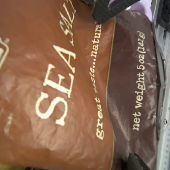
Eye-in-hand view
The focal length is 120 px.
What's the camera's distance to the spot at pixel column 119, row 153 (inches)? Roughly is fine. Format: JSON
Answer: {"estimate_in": 4}
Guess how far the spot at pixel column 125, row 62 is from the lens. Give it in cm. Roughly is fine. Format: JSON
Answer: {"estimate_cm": 12}
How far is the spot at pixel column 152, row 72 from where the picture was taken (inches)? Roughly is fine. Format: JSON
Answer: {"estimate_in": 5}
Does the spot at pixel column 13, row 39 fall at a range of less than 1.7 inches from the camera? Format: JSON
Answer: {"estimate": false}
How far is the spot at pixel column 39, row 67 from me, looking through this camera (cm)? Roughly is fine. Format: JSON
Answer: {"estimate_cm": 6}
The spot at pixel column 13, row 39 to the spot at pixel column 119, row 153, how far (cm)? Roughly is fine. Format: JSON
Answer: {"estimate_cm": 10}
